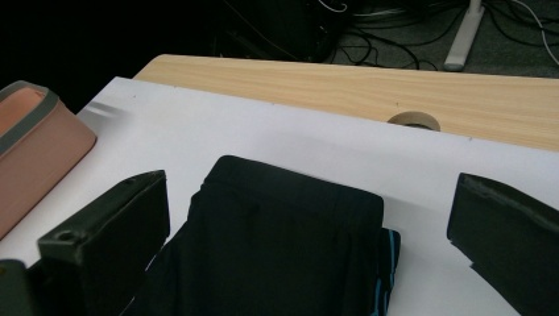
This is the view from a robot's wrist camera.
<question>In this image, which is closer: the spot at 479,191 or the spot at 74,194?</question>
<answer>spot at 479,191</answer>
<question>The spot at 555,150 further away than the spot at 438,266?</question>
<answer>yes</answer>
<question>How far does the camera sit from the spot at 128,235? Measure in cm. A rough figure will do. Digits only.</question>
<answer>7</answer>
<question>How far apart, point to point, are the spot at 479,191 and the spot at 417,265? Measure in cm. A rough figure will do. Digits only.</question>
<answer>13</answer>
